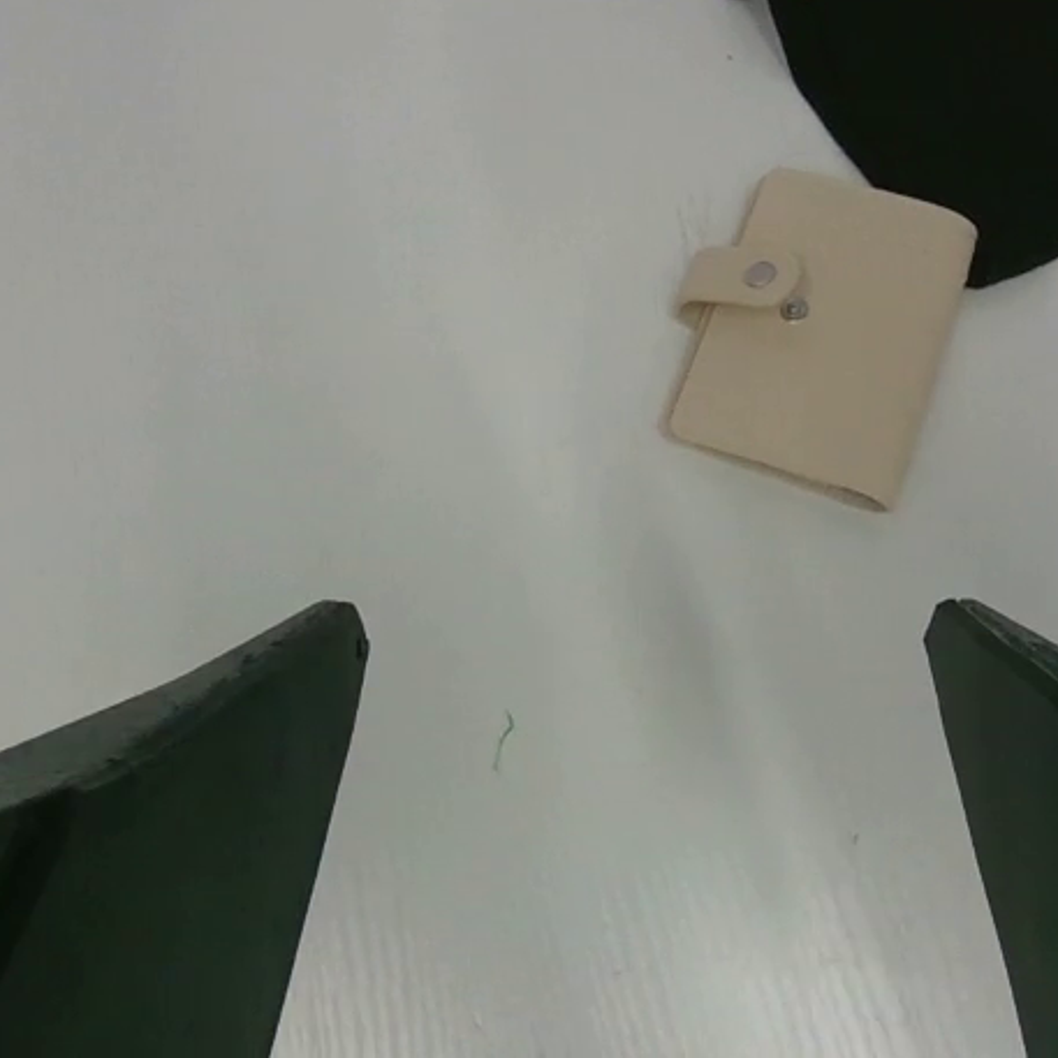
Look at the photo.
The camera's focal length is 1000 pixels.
- To centre the tan card holder at [825, 299] in the shot, which way should the camera pan, right or left?
- Right
- Measuring x from the photo's centre, increasing to the left, is the black cloth at [1029, 79]'s horizontal error positive or negative?
- Negative
